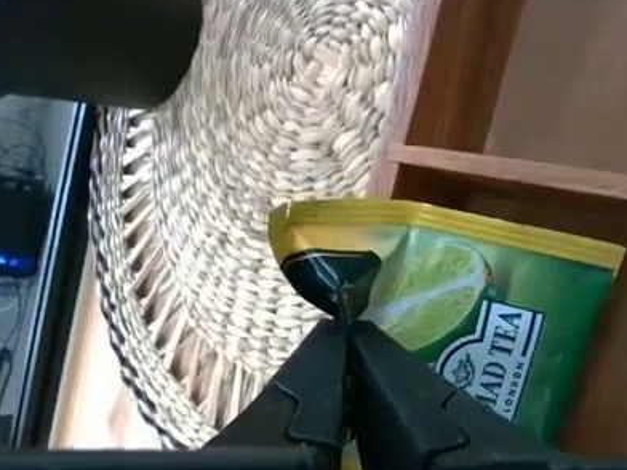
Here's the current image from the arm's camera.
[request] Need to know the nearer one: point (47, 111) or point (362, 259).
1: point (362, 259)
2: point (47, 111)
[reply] 1: point (362, 259)
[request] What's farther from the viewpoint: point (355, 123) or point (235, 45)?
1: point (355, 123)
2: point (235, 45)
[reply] 2: point (235, 45)
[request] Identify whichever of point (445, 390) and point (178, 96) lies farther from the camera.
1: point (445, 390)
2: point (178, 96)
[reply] 2: point (178, 96)
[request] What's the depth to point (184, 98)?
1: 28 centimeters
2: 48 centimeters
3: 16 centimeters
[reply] 1: 28 centimeters
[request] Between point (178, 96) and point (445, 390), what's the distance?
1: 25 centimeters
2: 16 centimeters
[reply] 1: 25 centimeters
